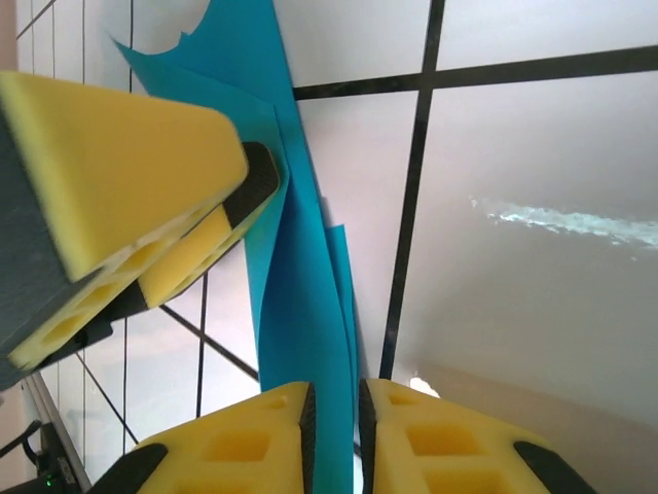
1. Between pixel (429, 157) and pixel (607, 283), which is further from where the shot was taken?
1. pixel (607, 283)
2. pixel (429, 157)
2
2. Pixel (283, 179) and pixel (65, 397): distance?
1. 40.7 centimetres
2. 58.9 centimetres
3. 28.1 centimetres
1
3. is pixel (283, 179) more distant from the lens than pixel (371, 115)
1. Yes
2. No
1
